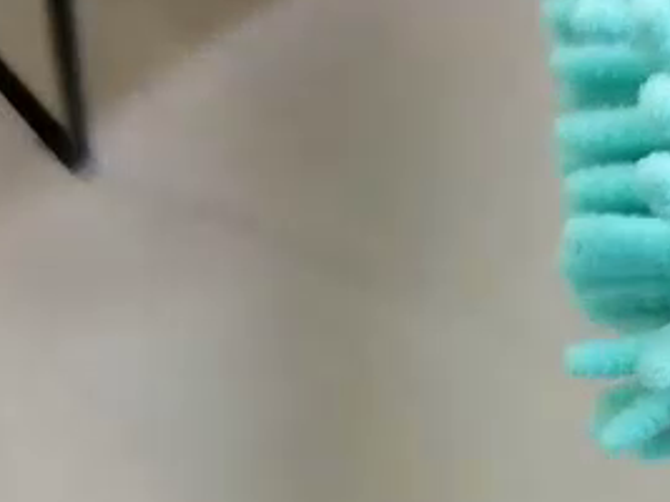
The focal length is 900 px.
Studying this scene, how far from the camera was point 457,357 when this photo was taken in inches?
18.53

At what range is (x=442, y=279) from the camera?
19.21 inches

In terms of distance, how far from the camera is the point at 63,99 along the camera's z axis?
1.263ft

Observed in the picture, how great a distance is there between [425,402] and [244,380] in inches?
3.82

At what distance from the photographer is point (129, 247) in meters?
0.417

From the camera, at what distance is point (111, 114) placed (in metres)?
0.443

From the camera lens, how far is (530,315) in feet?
1.662

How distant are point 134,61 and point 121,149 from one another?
0.055 meters

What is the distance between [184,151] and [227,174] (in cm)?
2.4

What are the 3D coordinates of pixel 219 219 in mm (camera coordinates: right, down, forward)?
(-57, -16, 444)

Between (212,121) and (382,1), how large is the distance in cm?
15.9

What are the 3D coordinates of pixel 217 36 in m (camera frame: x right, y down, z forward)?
(-0.065, -0.120, 0.491)

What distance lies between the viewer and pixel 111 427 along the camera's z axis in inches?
14.84

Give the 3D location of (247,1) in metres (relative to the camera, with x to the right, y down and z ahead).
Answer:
(-0.051, -0.145, 0.512)

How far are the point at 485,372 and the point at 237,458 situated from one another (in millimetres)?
150

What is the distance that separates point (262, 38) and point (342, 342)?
0.595 feet

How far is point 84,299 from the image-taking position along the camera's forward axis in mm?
396

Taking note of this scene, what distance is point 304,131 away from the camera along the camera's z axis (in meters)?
0.490
